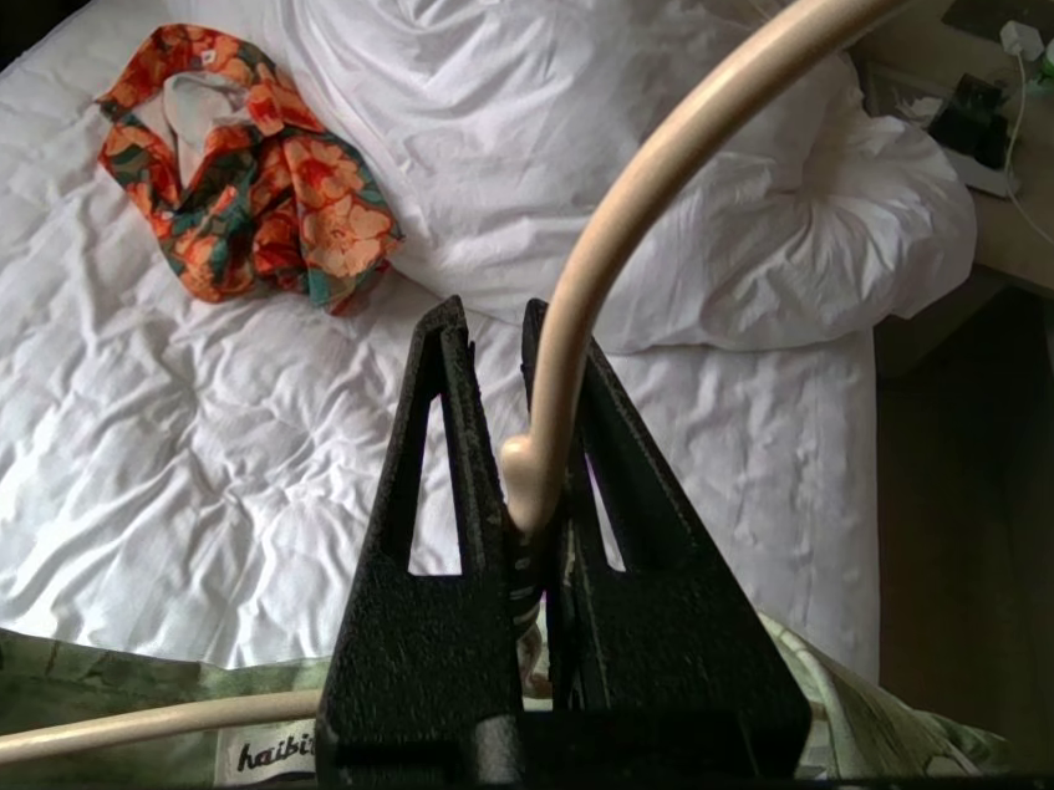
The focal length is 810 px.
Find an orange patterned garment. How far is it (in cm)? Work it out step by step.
Pixel: (250, 190)
Opposite edges: (160, 251), (313, 115)
Apparent span = √((313 - 160)² + (251 - 115)²) = 205 px
Real span ≈ 22.8 cm
Distance from the camera = focal length · real span / apparent span = 810 · 22.8 / 205 = 90.1 cm
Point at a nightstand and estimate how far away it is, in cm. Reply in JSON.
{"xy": [1034, 241], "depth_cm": 136.8}
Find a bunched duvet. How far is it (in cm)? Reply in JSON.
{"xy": [634, 91], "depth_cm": 79.3}
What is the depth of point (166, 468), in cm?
74.2
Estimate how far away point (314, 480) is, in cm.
76.7
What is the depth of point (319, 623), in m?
0.681
